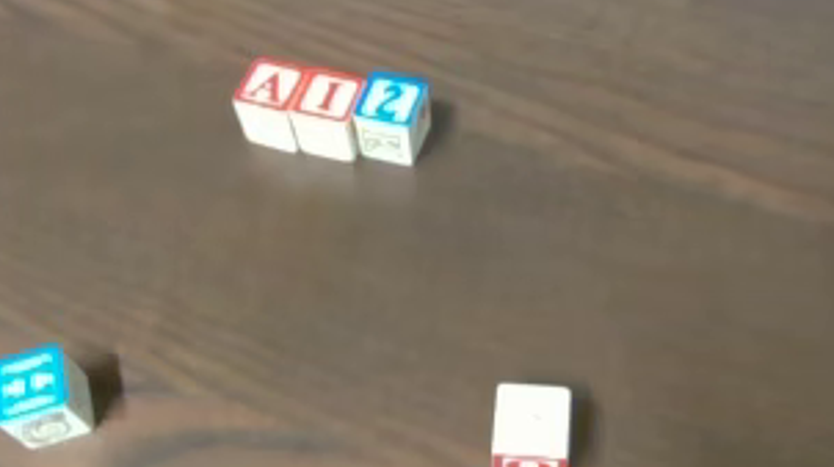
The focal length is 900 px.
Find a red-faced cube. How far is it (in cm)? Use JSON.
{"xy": [531, 418], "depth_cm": 35.9}
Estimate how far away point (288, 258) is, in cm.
43.3
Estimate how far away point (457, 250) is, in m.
0.43
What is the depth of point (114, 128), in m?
0.48
